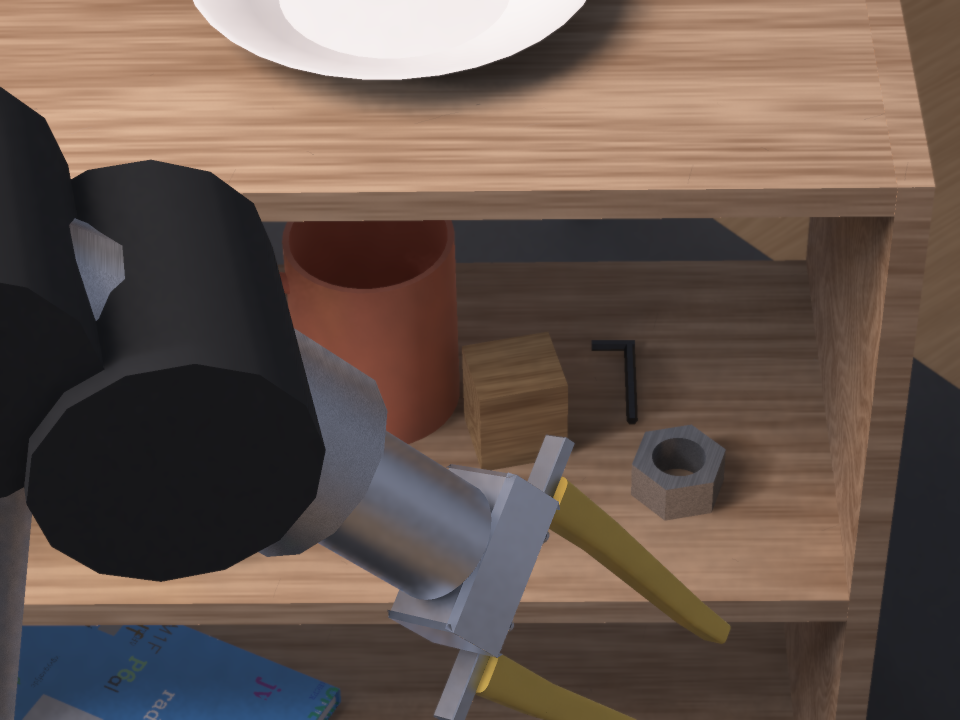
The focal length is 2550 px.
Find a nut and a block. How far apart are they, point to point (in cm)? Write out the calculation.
Nut: at (678, 455), depth ≈ 118.5 cm
Block: at (513, 398), depth ≈ 116.5 cm
Gap across the image ≈ 8.2 cm
Depth gap = 118.5 - 116.5 = 2.0 cm
Straight-line distance = √(gap across the image² + depth gap²) = √(8.2² + 2.0²) = 8.4 cm
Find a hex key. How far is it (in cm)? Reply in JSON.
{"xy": [629, 371], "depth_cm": 123.4}
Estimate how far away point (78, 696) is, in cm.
138.6
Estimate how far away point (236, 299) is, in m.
0.762
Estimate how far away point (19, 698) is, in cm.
138.6
